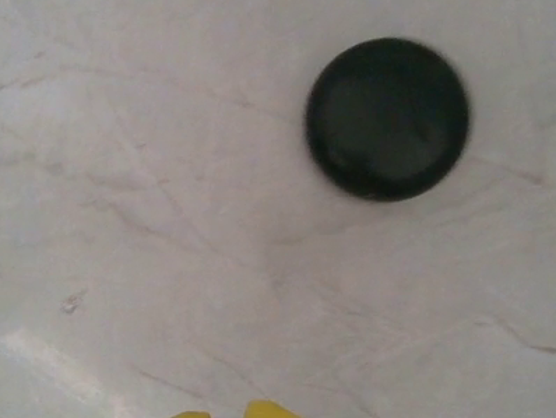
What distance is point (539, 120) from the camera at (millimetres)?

It's about 184 millimetres away.

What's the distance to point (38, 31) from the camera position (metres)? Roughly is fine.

Depth: 0.19 metres.

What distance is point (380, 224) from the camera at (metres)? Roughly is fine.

It's about 0.18 metres away.

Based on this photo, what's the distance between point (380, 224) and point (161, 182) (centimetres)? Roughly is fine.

~7 centimetres

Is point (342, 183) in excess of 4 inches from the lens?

yes

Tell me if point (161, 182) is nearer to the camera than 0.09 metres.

no

